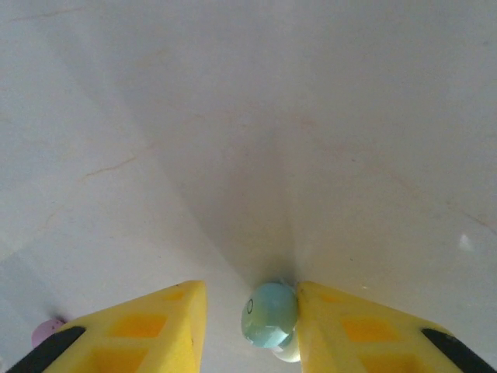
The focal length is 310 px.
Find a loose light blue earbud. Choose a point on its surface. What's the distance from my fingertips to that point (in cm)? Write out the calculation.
Where the fingertips would meet: pixel (251, 296), depth ≈ 9.4 cm
Loose light blue earbud: pixel (269, 313), depth ≈ 8.2 cm
Ahead = object depth - fingertip depth = 8.2 - 9.4 = -1.2 cm
Right of the fingertips ≈ 0.5 cm
Down from the fingertips ≈ 0.1 cm
Total distance = √(ahead² + right² + down²) = √((-1.2)² + 0.5² + 0.1²) = 1.3 cm
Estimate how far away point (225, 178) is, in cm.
8.4
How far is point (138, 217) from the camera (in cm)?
10.2
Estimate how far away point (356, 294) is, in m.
0.085
